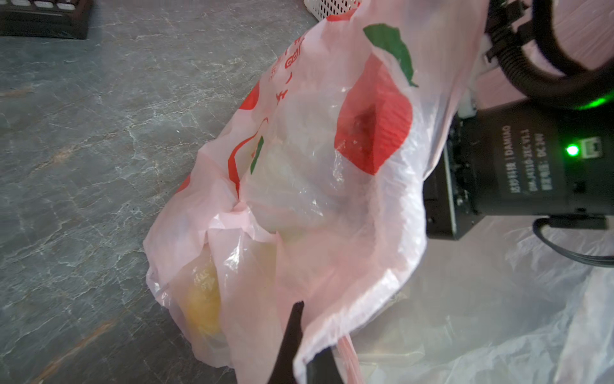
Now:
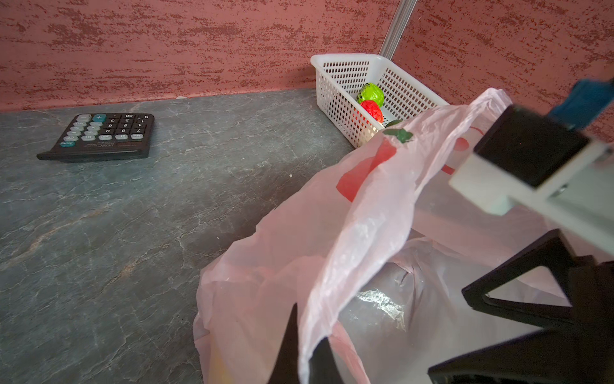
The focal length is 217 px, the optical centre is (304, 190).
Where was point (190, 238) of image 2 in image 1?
[142, 129]
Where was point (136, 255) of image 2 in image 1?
[72, 141]
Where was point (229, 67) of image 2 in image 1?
out of view
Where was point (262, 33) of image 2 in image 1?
out of view
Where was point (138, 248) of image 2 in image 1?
[75, 134]
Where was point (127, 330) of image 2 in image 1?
[63, 217]
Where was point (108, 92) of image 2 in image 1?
out of view
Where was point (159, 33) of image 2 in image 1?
out of view
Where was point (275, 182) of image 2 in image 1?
[250, 81]
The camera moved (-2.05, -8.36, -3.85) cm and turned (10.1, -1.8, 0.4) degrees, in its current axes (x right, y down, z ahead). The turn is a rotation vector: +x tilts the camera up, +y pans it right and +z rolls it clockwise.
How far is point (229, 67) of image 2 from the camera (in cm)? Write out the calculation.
Same point in image 1: out of view, so can't triangulate
Estimated depth ~ 52.0 cm
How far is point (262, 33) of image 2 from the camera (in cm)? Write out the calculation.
Same point in image 1: out of view, so can't triangulate
Estimated depth ~ 50.2 cm
